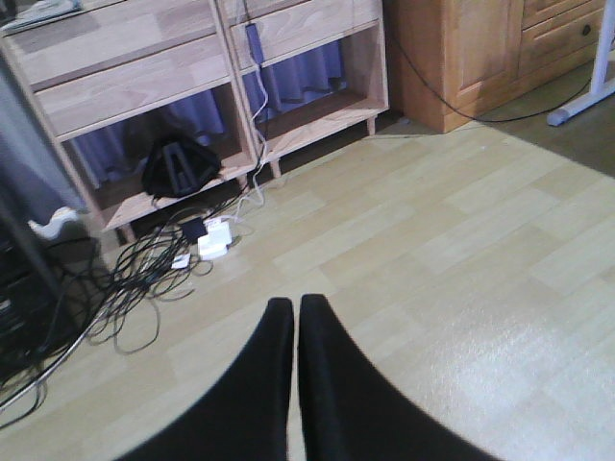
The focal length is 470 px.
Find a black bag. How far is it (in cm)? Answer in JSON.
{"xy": [180, 165], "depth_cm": 168.5}
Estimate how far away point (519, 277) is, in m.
1.280
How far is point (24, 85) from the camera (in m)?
1.313
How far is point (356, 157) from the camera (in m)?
1.916
